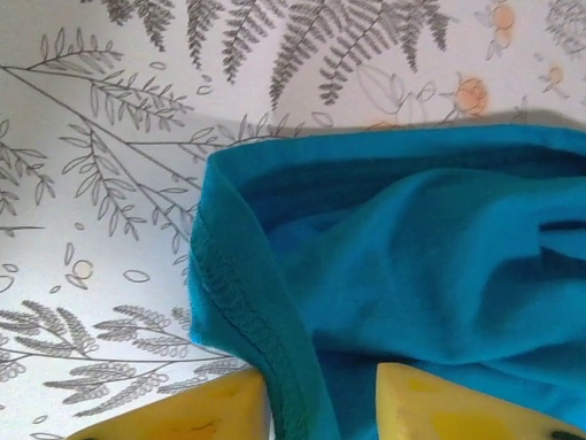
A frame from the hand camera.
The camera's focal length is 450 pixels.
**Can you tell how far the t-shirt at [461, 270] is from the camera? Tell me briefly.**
Close to 0.162 m.

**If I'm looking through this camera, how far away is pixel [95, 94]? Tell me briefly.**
0.147 m from the camera.

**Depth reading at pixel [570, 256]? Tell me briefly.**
About 0.192 m.

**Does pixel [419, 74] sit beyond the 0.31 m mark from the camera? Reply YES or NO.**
NO.

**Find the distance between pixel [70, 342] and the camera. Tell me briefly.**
Looks like 0.146 m.

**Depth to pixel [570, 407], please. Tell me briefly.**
It's roughly 0.204 m from the lens.

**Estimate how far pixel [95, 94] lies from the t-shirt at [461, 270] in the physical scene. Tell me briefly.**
Looks like 0.140 m.

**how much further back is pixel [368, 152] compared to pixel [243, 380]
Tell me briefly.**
By about 0.092 m.

